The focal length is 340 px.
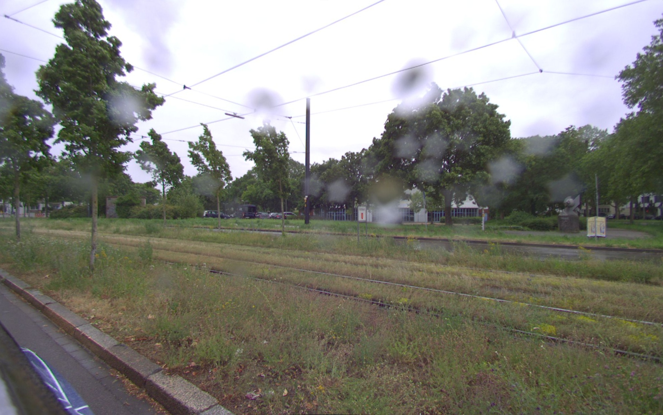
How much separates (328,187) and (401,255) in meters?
36.8

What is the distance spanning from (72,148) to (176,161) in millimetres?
18459

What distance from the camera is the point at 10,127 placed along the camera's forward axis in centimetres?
1178

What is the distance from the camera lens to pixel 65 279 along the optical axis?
6.42m

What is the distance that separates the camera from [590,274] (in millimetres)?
7902

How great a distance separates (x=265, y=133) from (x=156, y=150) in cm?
1103

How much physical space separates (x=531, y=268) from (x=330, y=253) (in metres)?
6.04

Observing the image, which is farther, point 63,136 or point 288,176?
point 288,176

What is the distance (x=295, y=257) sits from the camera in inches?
424

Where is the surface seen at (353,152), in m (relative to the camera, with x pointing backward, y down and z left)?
(-46.53, -7.04, -3.66)

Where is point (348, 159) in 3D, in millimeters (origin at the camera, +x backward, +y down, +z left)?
(-46270, -6147, -3031)

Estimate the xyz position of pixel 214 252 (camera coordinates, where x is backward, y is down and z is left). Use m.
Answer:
(-11.97, 1.57, 3.87)

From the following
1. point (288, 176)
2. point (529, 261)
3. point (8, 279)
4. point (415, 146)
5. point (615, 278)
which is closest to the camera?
point (8, 279)

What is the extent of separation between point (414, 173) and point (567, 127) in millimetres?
54943

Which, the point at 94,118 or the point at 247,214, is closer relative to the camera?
the point at 94,118

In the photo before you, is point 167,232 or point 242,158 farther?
point 167,232

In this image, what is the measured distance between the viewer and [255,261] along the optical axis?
33.5ft

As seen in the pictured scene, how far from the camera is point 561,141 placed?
63.3 meters

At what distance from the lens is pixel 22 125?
12.5 meters

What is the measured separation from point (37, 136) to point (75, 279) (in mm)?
10264

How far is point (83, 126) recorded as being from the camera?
8.15 m

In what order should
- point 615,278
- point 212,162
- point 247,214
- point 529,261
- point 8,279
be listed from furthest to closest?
point 247,214 > point 212,162 > point 529,261 > point 615,278 > point 8,279

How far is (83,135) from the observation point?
714cm
